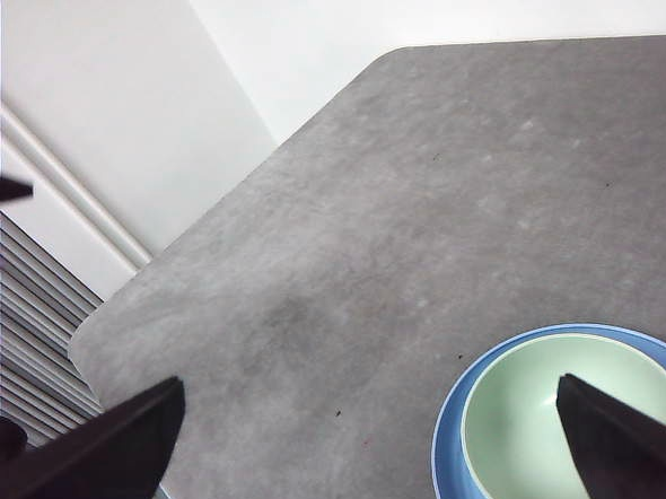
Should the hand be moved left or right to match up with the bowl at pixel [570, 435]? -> right
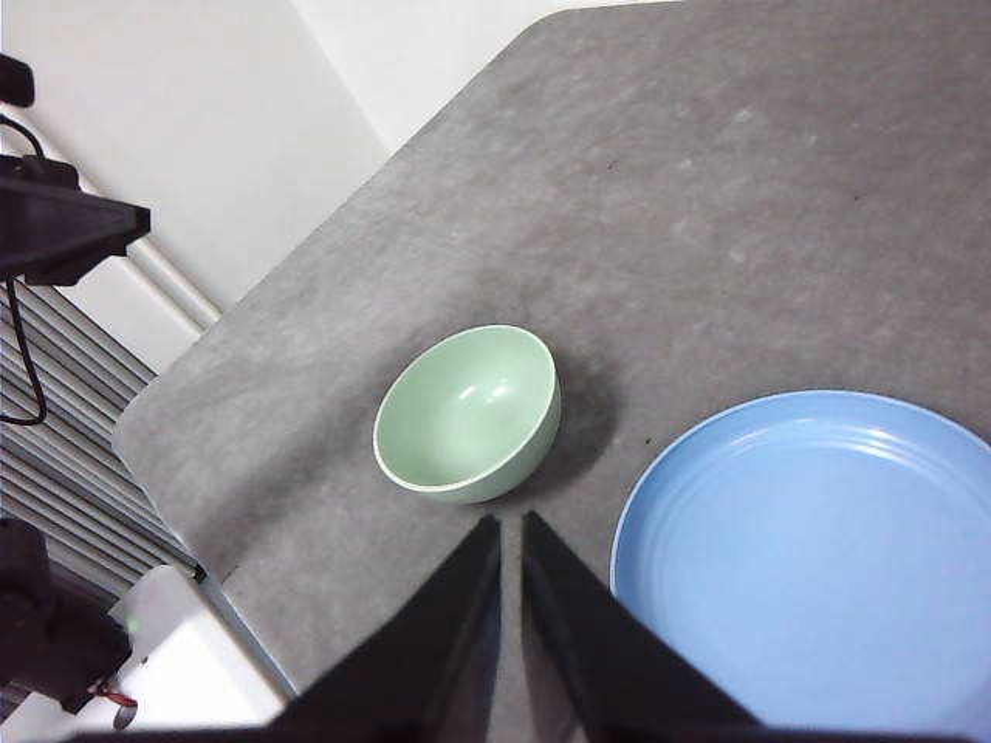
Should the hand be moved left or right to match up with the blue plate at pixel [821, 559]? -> right
